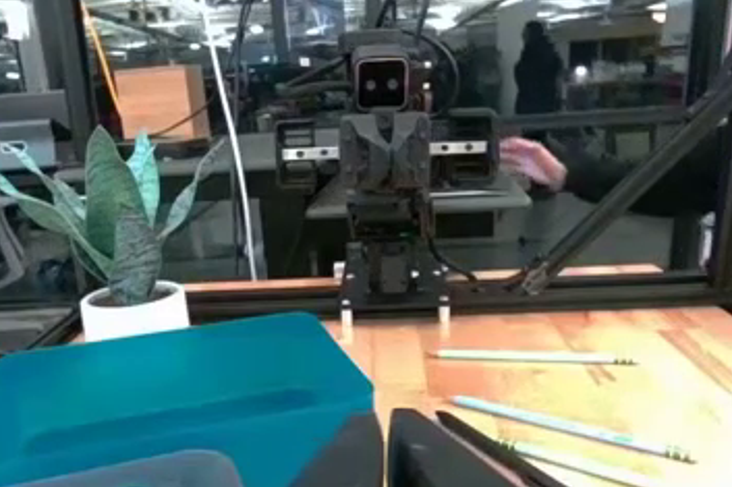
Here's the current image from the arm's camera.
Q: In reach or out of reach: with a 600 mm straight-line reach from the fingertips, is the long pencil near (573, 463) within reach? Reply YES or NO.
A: YES.
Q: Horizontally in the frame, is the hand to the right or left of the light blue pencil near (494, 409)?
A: Left.
